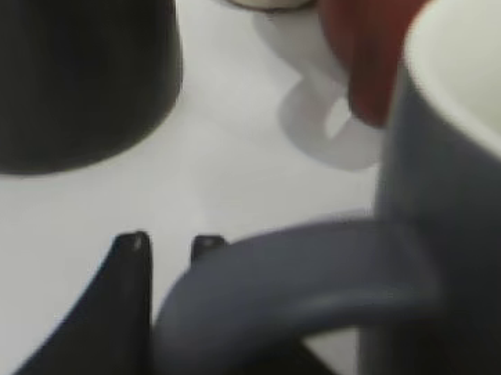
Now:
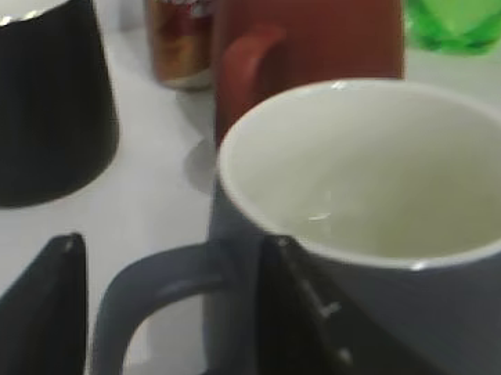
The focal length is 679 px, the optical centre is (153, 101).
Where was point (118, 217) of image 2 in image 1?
[188, 194]
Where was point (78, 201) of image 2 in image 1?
[125, 166]
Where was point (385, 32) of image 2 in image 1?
out of view
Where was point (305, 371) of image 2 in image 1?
on the gripper
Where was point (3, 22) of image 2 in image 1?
out of view
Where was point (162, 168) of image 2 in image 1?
[247, 119]
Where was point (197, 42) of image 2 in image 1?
out of view
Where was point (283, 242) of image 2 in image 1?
on the gripper
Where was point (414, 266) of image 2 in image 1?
out of view
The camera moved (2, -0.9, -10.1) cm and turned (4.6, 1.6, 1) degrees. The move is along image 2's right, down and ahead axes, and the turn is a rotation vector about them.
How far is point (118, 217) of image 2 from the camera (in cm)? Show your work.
Match in image 1: (188, 194)
Lens distortion: small
Without the rotation = (188, 194) rotated by (-4.6, -1.6, -1) degrees = (171, 250)
Shift in x = 171 - 118 = 53 px
Pixels from centre = 171 - 153 = 18 px
Depth = (focal length * move right - pixels from centre * move ahead) / shift = (679 * 2 - 18 * (-10.1)) / 53 = (1358 - (-181.8)) / 53 = 1539.8 / 53 = 29.1 cm
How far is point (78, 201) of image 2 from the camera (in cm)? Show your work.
Match in image 1: (125, 166)
Lens distortion: small
Without the rotation = (125, 166) rotated by (-4.6, -1.6, -1) degrees = (107, 222)
Shift in x = 107 - 78 = 29 px
Pixels from centre = 107 - 153 = -46 px
Depth = (focal length * move right - pixels from centre * move ahead) / shift = (679 * 2 - (-46) * (-10.1)) / 29 = (1358 - 464.6) / 29 = 893.4 / 29 = 30.8 cm
